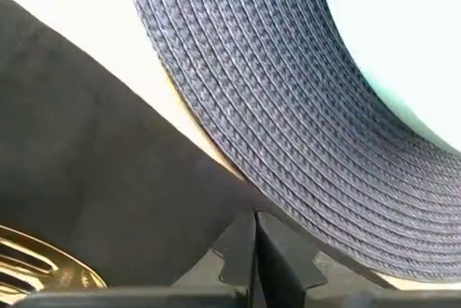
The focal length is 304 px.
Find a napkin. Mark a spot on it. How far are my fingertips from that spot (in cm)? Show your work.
Where the fingertips would meet: at (256, 225), depth ≈ 11.0 cm
Napkin: at (40, 178), depth ≈ 8.5 cm
Forward = object depth - fingertip depth = 8.5 - 11.0 = -2.5 cm
Right of the fingertips ≈ -6.3 cm
Down from the fingertips ≈ -1.7 cm
Distance = √(forward² + right² + down²) = √((-2.5)² + (-6.3)² + (-1.7)²) = 7.0 cm
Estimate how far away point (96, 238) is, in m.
0.09
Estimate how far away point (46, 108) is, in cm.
8.6
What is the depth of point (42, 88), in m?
0.09
